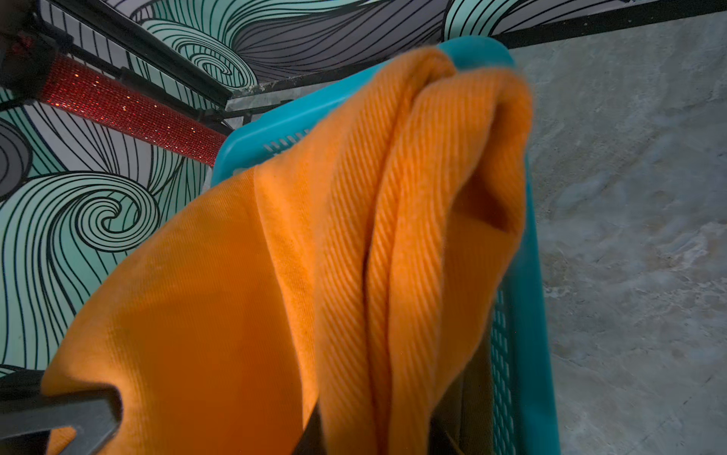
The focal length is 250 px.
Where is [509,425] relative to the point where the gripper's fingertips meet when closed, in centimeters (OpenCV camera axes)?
(6.5, 3.4, 2.0)

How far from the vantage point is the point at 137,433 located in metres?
0.120

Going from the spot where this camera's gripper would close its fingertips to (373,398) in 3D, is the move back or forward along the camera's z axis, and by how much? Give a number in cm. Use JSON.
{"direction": "back", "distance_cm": 3.1}

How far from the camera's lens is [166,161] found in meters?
0.464

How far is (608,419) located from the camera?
164mm

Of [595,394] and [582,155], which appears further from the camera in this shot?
[582,155]

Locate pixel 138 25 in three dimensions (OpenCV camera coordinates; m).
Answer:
(-0.337, -0.277, 0.377)

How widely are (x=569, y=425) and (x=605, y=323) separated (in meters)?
0.069

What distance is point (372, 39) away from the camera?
31.1 centimetres

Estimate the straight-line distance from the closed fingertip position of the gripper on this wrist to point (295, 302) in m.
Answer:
0.060

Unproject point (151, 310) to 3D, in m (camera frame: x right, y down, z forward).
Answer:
(-0.112, 0.041, 0.133)

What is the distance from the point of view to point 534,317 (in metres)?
0.111

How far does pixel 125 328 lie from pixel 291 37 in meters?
0.352

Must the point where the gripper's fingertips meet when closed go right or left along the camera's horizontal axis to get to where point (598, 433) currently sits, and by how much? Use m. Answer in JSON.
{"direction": "right", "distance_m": 0.151}

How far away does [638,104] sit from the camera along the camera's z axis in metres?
0.186

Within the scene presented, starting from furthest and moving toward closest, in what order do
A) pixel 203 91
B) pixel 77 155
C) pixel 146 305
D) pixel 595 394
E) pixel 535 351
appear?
pixel 203 91 > pixel 77 155 > pixel 595 394 > pixel 146 305 > pixel 535 351

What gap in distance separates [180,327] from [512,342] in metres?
0.166

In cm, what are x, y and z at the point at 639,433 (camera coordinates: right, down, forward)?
(17.0, 12.0, 15.7)

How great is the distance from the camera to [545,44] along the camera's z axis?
22.9 cm

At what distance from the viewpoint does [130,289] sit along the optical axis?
137 millimetres

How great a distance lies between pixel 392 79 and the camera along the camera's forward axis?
73mm

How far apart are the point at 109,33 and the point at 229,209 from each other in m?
0.432

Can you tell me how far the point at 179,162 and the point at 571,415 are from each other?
2.040 ft

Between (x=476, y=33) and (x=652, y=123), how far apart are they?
0.573ft

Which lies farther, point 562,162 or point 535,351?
point 562,162

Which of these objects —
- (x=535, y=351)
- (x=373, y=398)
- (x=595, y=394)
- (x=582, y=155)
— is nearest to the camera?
(x=373, y=398)

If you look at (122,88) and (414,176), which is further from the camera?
(122,88)
